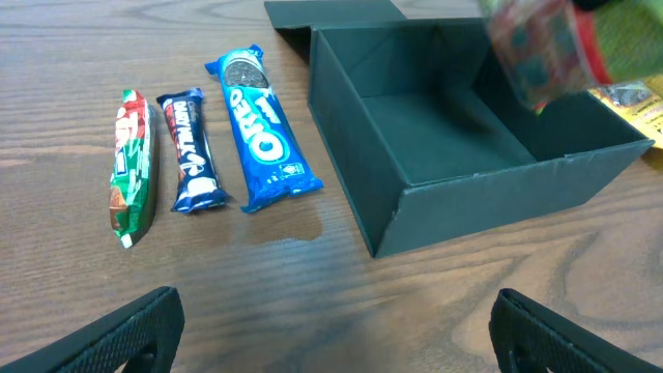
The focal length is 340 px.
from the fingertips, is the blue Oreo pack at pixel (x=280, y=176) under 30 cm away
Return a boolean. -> True
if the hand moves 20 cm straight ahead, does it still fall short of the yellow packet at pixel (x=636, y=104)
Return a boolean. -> True
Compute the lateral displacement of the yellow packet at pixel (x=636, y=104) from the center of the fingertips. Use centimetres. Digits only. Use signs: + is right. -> +33.0
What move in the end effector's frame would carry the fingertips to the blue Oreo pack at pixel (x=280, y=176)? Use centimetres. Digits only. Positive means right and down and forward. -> -3.7, +2.5, +14.6
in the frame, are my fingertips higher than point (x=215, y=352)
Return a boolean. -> True
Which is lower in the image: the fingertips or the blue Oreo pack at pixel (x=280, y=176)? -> The fingertips
